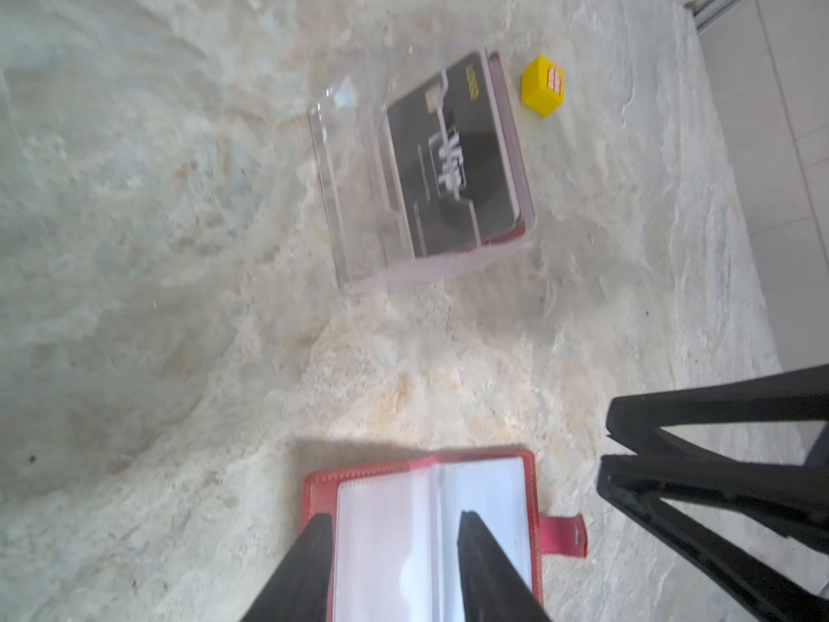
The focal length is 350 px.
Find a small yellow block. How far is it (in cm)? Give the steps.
Position in the image: (542, 84)
Endpoints: (529, 106), (557, 66)
Apparent span = √((557 - 529)² + (106 - 66)²) = 49 px
Actual span ≈ 3.8 cm
Depth = focal length × actual span / apparent span = 350 × 3.8 / 49 = 27.1 cm
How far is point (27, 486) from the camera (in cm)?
12.6
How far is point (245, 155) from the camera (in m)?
0.179
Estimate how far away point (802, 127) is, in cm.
47.5
